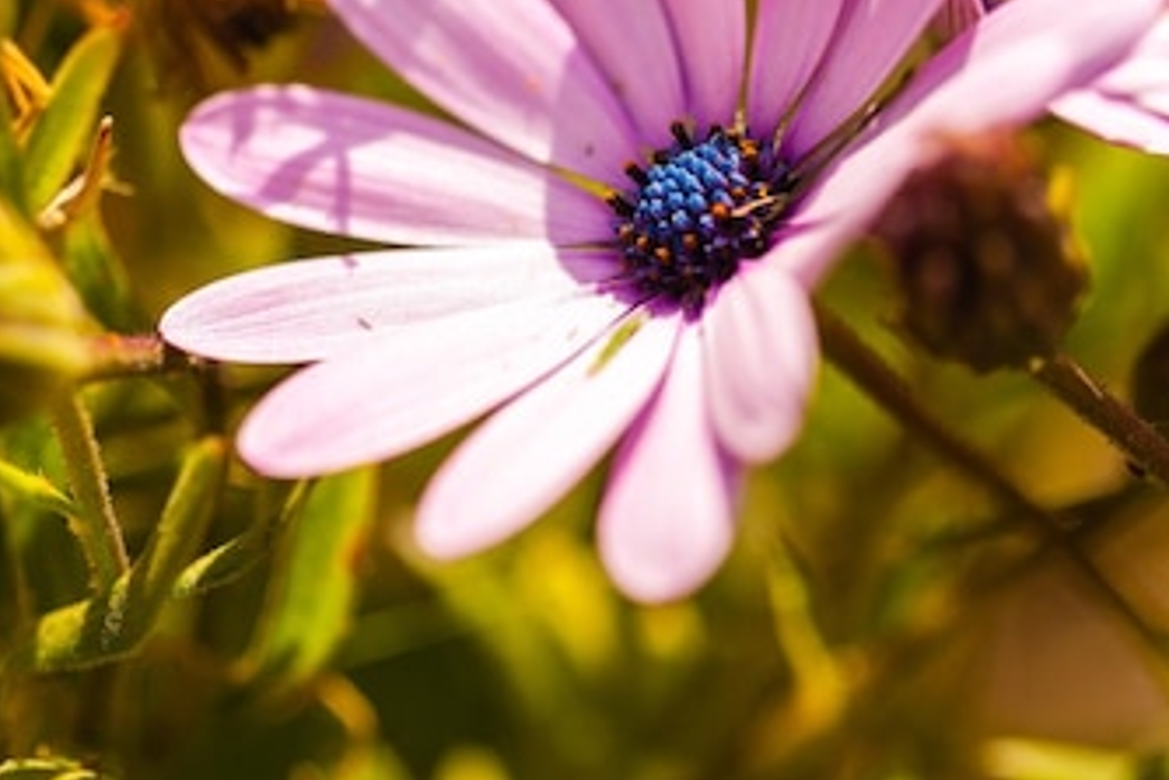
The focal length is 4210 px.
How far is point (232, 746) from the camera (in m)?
0.28
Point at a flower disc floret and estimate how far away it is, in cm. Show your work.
Position in the image: (701, 211)
Edges: (635, 274), (768, 141)
Size in pixels = √((768 - 635)² + (274 - 141)²) = 188 px
Real size ≈ 1.1 cm
Depth = focal length × real size / size in pixels = 4210 × 1.1 / 188 = 24.6 cm
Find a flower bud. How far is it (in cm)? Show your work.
Position in the image: (985, 253)
Edges: (964, 138), (1006, 365)
Size in pixels = √((1006 - 964)² + (365 - 138)²) = 231 px
Real size ≈ 1.2 cm
Depth = focal length × real size / size in pixels = 4210 × 1.2 / 231 = 21.9 cm
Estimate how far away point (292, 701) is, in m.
0.29
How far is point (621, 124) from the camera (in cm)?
26.9
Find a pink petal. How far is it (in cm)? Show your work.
Position in the image: (369, 295)
Edges: (162, 330), (614, 257)
Size in pixels = √((614 - 162)² + (330 - 257)²) = 458 px
Real size ≈ 2.7 cm
Depth = focal length × real size / size in pixels = 4210 × 2.7 / 458 = 24.8 cm
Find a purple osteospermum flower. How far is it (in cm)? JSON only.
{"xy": [617, 152], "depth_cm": 26.9}
